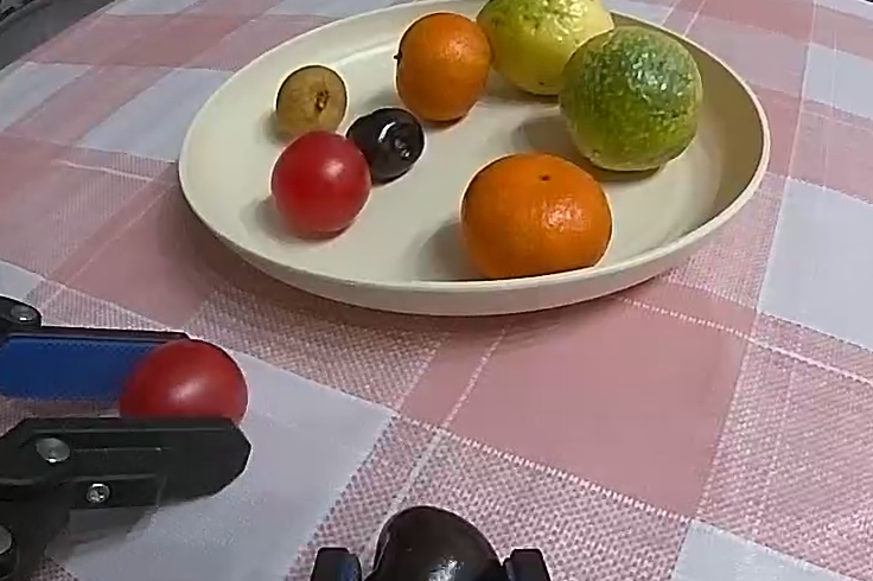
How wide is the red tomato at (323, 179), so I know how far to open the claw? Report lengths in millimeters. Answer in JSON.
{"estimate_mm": 31}
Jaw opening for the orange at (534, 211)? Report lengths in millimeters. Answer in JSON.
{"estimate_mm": 38}
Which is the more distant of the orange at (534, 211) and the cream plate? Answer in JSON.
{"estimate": "cream plate"}
